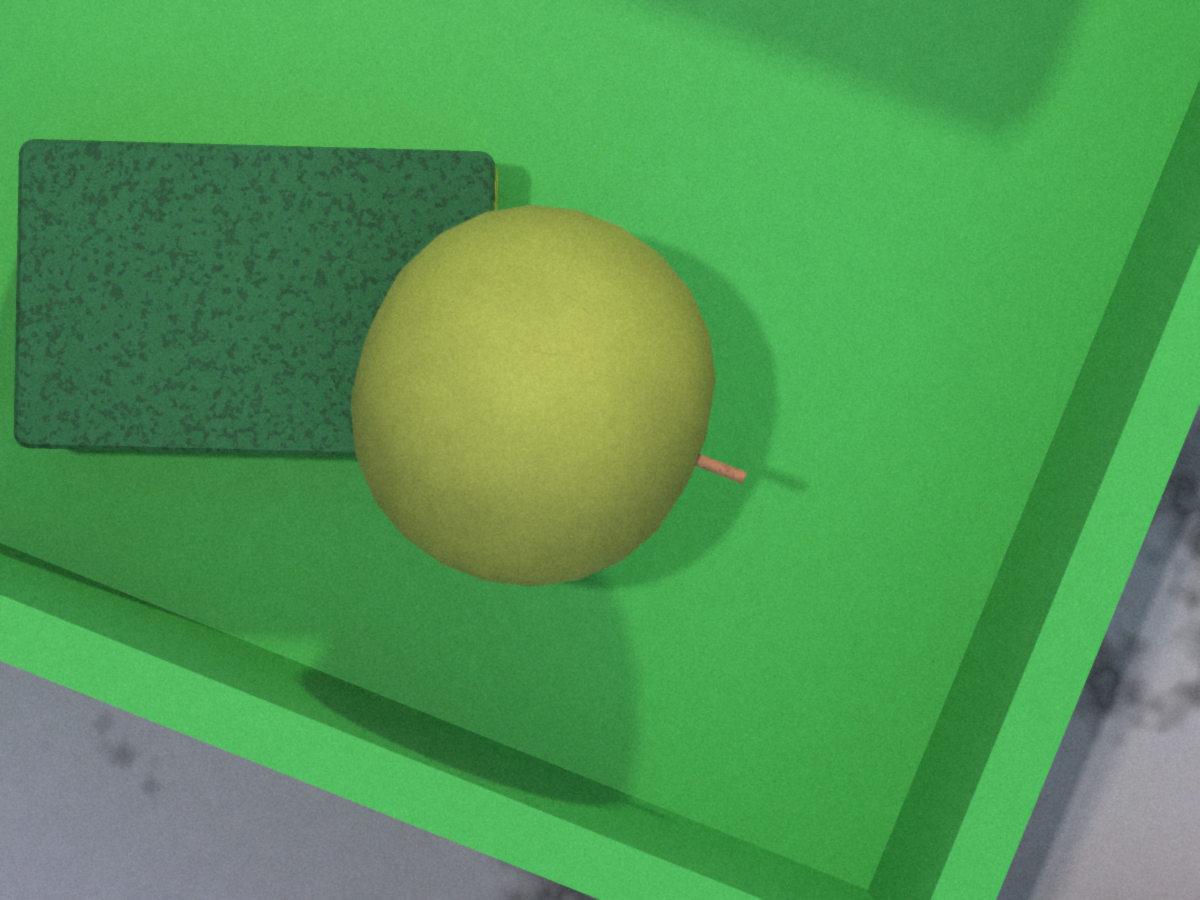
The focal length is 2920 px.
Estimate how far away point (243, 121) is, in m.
0.651
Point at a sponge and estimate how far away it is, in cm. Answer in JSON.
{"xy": [214, 287], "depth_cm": 61.3}
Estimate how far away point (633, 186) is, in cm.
65.3
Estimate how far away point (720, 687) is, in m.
0.658
